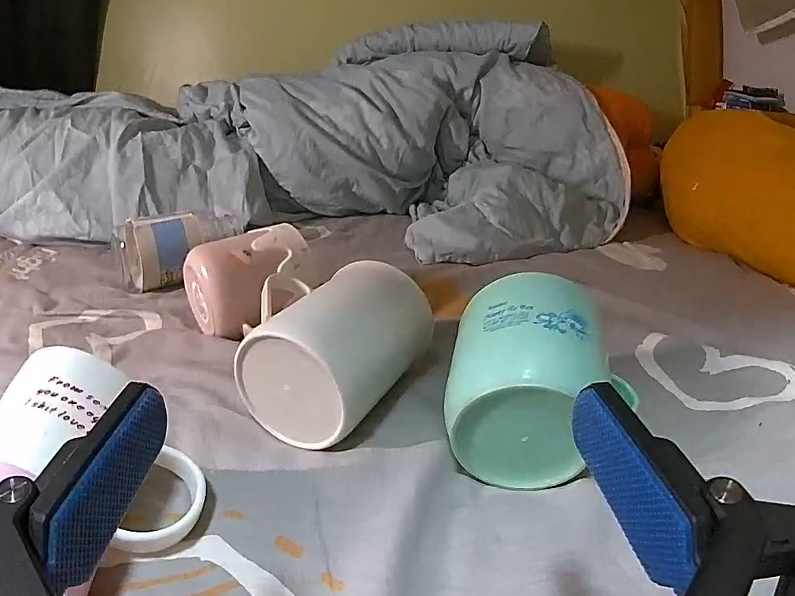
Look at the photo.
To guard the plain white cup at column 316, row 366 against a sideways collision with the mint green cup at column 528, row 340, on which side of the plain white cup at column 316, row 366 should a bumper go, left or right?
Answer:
Right.
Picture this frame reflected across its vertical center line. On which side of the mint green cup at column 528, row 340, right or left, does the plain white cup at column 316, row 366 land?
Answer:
Right.
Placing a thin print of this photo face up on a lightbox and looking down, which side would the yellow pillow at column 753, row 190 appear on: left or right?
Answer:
Right.
